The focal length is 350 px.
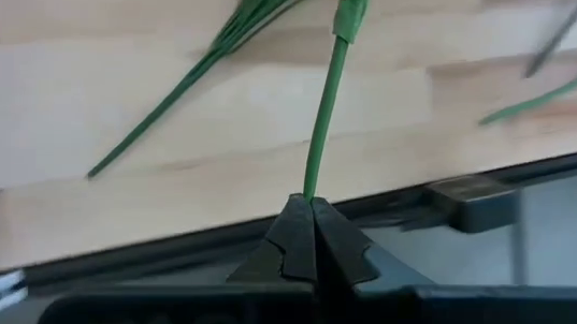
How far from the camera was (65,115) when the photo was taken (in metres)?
0.216

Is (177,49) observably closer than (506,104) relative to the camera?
Yes

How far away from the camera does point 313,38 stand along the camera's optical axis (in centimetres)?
25.3

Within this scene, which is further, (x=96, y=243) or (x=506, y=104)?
(x=506, y=104)

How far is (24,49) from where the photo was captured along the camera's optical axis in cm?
20.6

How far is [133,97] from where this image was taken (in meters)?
0.226

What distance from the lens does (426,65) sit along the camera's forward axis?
0.918 ft

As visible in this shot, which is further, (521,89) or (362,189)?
(521,89)

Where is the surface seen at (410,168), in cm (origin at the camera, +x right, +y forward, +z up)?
(10.0, 28.8, -0.6)

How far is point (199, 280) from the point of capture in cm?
25.3

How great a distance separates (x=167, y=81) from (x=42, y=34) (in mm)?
78

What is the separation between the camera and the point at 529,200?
0.328 metres

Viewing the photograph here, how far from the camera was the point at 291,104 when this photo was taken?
25.5 cm

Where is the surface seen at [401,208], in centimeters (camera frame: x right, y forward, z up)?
(8.9, 27.8, -3.7)

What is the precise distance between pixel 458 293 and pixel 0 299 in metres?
0.276

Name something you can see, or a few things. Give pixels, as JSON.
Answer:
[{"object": "single green stem", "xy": [322, 119]}]

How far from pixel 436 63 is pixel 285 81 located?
0.420 feet

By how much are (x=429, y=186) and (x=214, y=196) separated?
0.170 m
